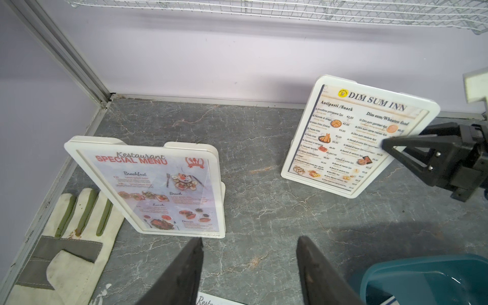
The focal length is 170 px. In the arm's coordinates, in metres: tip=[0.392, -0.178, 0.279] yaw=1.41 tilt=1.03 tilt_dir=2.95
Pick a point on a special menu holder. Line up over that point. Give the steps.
Special menu holder: pixel (336, 159)
Going straight down, the gripper lands at: (237, 260)
Error right in the picture ~ 0.174 m
Error up in the picture ~ 0.146 m
Picture right, in the arm's axes = (cos(yaw), sin(yaw)) = (cos(1.41), sin(1.41)) = (0.160, 0.987)
Picture up, in the arm's axes = (-sin(yaw), cos(yaw)) = (-0.987, 0.160)
Move = error right * picture right + error up * picture up = 0.174 * (0.160, 0.987) + 0.146 * (-0.987, 0.160) = (-0.116, 0.195) m
Goal = tip + move = (0.392, -0.178) + (-0.116, 0.195) = (0.276, 0.017) m
Length of the move = sqrt((-0.116)**2 + 0.195**2) = 0.227 m
Lined up already (within 0.02 m)? 0.227 >= 0.02, so no
